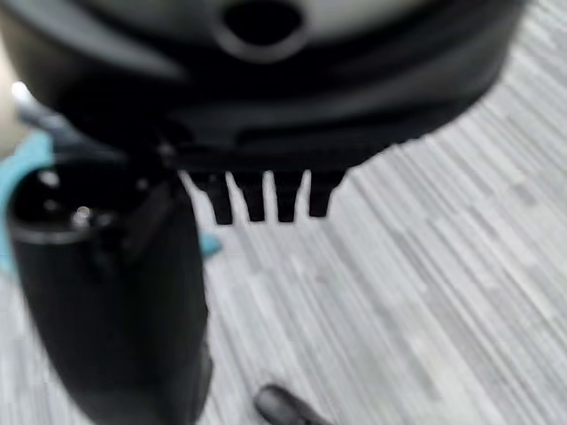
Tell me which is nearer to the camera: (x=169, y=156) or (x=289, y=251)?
(x=169, y=156)

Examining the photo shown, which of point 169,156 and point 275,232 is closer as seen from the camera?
point 169,156

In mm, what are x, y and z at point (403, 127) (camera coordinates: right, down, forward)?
(28, -22, 62)

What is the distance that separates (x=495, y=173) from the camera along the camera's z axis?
2.060 ft

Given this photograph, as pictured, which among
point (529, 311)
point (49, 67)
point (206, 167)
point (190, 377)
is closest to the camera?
point (49, 67)

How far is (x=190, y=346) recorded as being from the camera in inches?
4.81

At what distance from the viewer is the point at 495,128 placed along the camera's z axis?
67.0cm

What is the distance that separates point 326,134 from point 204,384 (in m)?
0.15

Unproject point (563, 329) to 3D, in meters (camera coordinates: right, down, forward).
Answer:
(0.530, 0.205, 0.496)

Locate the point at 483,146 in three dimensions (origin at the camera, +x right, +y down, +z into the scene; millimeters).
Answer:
(490, -183, 657)

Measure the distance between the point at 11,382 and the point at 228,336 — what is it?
536 mm

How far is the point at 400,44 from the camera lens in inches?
1.87

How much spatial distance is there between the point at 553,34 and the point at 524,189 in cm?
54.2

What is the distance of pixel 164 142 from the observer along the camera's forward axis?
2.43 inches

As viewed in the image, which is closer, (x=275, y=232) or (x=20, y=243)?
(x=20, y=243)

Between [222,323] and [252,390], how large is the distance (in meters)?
0.15

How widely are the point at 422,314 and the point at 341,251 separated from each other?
0.663 ft

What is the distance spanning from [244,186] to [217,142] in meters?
0.04

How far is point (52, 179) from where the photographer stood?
0.281ft

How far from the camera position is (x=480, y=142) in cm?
66.2

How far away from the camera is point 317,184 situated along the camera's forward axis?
0.374 ft

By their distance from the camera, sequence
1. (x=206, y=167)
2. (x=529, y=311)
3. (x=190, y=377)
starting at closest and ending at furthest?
1. (x=206, y=167)
2. (x=190, y=377)
3. (x=529, y=311)

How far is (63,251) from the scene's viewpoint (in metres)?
0.07
